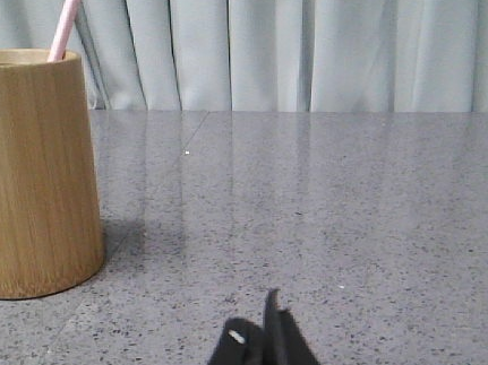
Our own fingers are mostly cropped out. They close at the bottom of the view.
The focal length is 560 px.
wrist-cam end effector alignment to the chopstick at <70, 3> (metres): left: 0.11, up: 0.07
depth to the chopstick at <70, 3> (metres): 0.33
